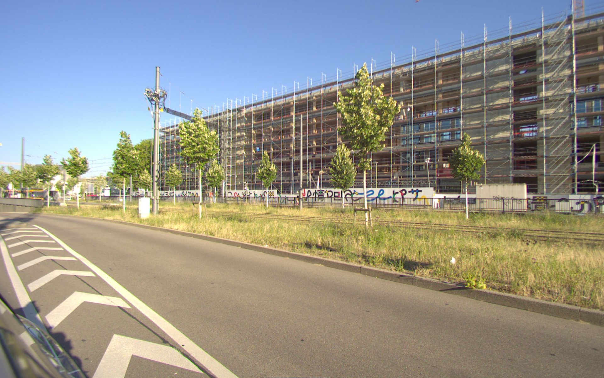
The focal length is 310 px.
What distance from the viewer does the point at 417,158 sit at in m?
43.9

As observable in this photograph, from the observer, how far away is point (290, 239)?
9.48 metres

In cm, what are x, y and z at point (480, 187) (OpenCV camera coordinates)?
(2004, -7, 3438)

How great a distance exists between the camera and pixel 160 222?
15.2 m

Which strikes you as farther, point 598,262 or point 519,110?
point 519,110

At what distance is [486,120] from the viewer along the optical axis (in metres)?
39.4

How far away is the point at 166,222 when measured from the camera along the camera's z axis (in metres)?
15.7

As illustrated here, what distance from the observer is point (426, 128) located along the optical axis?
43.3 meters

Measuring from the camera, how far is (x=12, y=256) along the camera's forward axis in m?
7.96

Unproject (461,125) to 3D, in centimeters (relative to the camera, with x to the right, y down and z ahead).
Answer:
(2148, -793, 4113)

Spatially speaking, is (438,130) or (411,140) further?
(411,140)

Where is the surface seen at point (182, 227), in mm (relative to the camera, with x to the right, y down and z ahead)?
(-4822, 1642, 13242)

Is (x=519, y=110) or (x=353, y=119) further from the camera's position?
(x=519, y=110)

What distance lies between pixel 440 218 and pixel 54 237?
22296mm

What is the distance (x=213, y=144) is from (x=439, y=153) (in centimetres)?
3532

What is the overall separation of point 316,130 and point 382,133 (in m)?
57.3

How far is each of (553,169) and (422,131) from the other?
1543 cm

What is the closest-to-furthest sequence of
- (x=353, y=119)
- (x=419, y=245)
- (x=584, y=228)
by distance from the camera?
(x=419, y=245)
(x=353, y=119)
(x=584, y=228)

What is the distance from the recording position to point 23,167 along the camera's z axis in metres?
42.1

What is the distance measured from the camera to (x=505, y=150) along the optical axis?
38080 mm

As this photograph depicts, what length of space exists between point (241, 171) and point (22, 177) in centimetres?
3658

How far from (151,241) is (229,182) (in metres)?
62.2

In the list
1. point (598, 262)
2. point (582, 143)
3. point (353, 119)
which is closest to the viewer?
point (598, 262)
